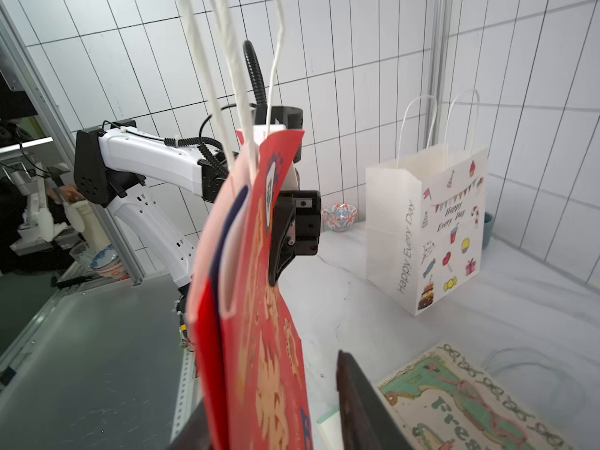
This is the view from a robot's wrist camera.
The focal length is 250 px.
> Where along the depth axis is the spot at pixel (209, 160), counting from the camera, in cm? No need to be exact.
Its depth is about 37 cm.
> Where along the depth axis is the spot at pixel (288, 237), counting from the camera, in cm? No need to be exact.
Its depth is about 24 cm.
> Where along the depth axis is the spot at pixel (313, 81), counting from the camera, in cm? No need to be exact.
Its depth is about 68 cm.
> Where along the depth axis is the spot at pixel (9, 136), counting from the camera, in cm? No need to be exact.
Its depth is about 61 cm.
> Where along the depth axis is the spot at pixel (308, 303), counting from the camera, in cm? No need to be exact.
Its depth is about 59 cm.
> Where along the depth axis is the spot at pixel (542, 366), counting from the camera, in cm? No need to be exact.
Its depth is about 41 cm.
